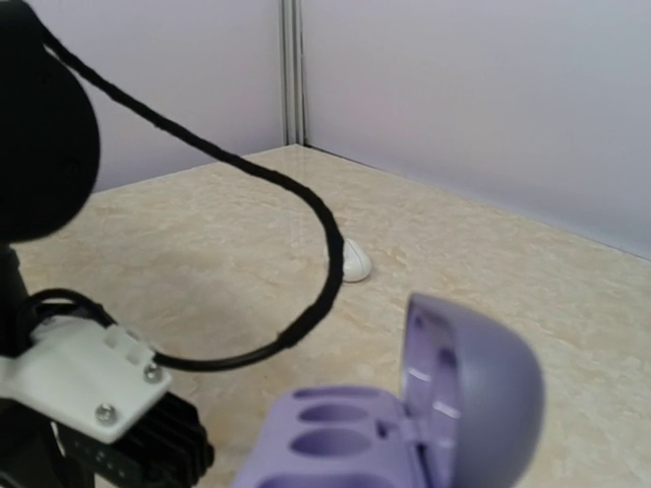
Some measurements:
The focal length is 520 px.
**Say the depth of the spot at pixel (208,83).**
887 millimeters

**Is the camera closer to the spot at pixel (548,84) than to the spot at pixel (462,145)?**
yes

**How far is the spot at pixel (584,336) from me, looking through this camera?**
414 millimeters

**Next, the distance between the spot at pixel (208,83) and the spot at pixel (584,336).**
733 millimeters

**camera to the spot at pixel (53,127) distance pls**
139 millimeters

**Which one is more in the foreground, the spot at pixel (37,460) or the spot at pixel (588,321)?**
the spot at pixel (37,460)

